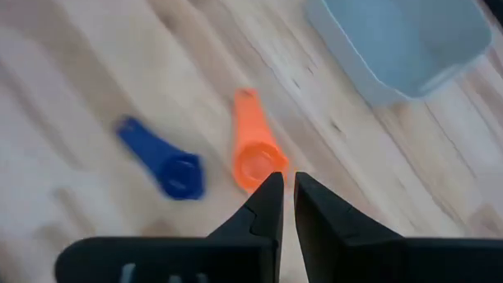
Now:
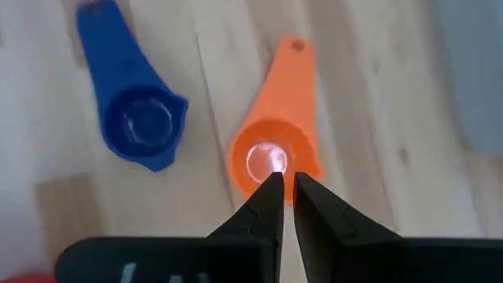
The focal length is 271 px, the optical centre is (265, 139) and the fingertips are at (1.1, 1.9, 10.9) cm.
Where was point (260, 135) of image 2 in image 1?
[247, 155]
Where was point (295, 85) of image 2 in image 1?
[254, 119]
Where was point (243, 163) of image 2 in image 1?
[244, 176]
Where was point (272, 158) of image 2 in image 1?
[260, 164]
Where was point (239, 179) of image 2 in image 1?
[245, 184]
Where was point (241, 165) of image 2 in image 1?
[243, 175]
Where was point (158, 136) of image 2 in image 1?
[190, 180]
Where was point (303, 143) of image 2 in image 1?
[272, 151]
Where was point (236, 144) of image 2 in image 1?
[236, 165]
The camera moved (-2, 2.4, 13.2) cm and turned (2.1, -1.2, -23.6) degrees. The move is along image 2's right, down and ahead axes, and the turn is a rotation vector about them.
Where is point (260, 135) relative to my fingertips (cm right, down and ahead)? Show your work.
Match in image 1: (247, 155)
Lens distortion: small
With the camera's turn undone = (247, 155) rotated by (-2.1, 1.2, 23.6) degrees = (246, 157)
Parallax in y = 157 - 135 = 22 px
Pixels from centre = 157 - 139 = 18 px
Depth = (focal length · move down - pixels from centre · move ahead) / parallax = (271 · 2.4 - 18 · 13.2) / 22 = (650.4 - 237.6) / 22 = 412.8 / 22 = 18.8 cm
Right of the camera = (x - centre x) · depth / focal length = (260 - 265) · 18.8 / 271 = -0.3 cm
Down from the camera = (y - centre y) · depth / focal length = (135 - 139) · 18.8 / 271 = -0.3 cm
Offset = (right, down, depth) - fingertips = (-0.3, -0.3, 18.8) - (1.1, 1.9, 10.9) = (-1.4, -2.2, 7.9) cm
Would the fingertips close on that exact spot? no
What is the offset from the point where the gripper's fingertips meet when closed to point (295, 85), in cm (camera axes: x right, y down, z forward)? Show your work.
Match in image 1: (254, 119)
Lens distortion: small
With the camera's turn undone = (254, 119) rotated by (-2.1, 1.2, 23.6) degrees = (266, 127)
Parallax in y = 127 - 85 = 42 px
Pixels from centre = 127 - 139 = -12 px
Depth = (focal length · move down - pixels from centre · move ahead) / parallax = (271 · 2.4 - (-12) · 13.2) / 42 = (650.4 - (-158.4)) / 42 = 808.8 / 42 = 19.3 cm
Right of the camera = (x - centre x) · depth / focal length = (295 - 265) · 19.3 / 271 = 2.1 cm
Down from the camera = (y - centre y) · depth / focal length = (85 - 139) · 19.3 / 271 = -3.8 cm
Offset = (right, down, depth) - fingertips = (2.1, -3.8, 19.3) - (1.1, 1.9, 10.9) = (1.0, -5.7, 8.4) cm
Would the fingertips close on that exact spot? no
